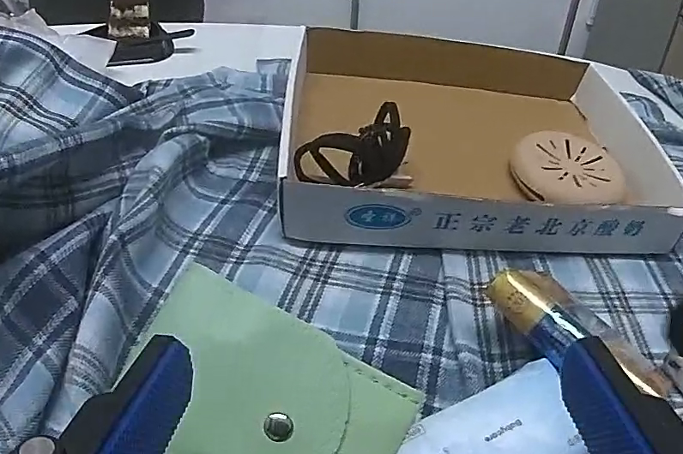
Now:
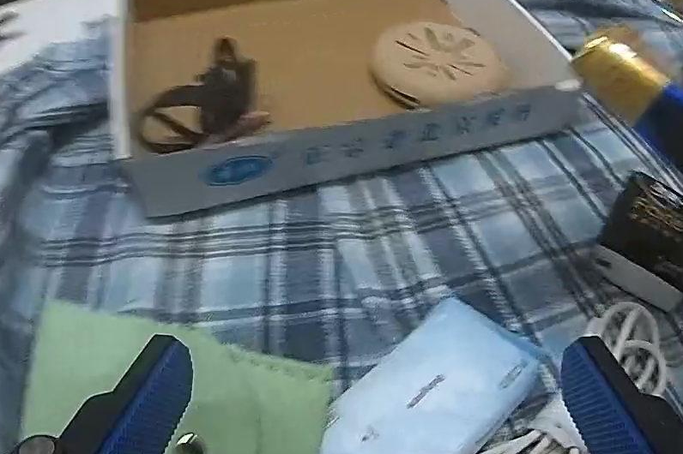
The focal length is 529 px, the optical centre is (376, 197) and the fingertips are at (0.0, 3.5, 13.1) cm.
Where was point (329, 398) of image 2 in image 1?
[416, 417]
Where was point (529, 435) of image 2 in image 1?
out of view
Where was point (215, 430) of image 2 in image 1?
[306, 416]
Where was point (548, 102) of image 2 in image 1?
[659, 223]
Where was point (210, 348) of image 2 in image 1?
[324, 347]
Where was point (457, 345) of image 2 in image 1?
[541, 399]
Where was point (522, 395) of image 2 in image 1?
out of view
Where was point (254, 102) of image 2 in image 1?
[399, 165]
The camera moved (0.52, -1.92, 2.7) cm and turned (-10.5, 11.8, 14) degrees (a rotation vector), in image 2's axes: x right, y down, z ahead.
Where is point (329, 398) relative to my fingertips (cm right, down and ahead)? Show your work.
Same point in image 1: (416, 417)
Lens distortion: significant, but it mostly cancels in the depth
With the camera's turn undone = (416, 417) rotated by (10.5, -11.8, -14) degrees = (346, 308)
Shift in y = 308 - 398 = -90 px
Pixels from centre = 308 - 197 = 111 px
Depth = (focal length * move down - pixels from centre * move ahead) / shift = (529 * (-1.92) - 111 * 2.7) / (-90) = (-1015.68 - 299.7) / (-90) = -1315.38 / (-90) = 14.6 cm
Right of the camera: about -1.4 cm
Down from the camera: about 5.9 cm
Offset = (right, down, depth) - fingertips = (-1.4, 5.9, 14.6) - (0.0, 3.5, 13.1) = (-1.4, 2.4, 1.5) cm
Would closing now pinch that exact spot? no
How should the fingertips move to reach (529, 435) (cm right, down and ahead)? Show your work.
Same point in image 1: out of view, so can't triangulate
Depth: about 16.4 cm
Right of the camera: about 5.3 cm
Down from the camera: about 8.2 cm
Offset = (right, down, depth) - fingertips = (5.3, 8.2, 16.4) - (0.0, 3.5, 13.1) = (5.3, 4.7, 3.3) cm
Would closing now pinch that exact spot? no
